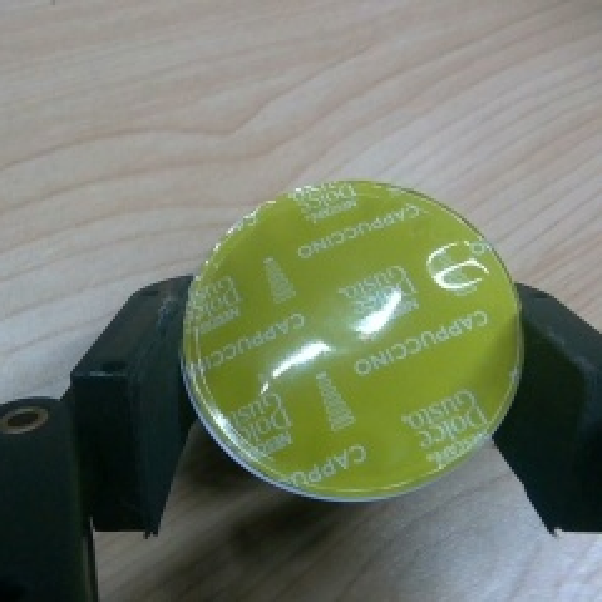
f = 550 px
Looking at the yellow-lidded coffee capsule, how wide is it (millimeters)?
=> Roughly 48 mm.
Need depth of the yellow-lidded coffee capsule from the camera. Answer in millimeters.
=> I'd estimate 75 mm.
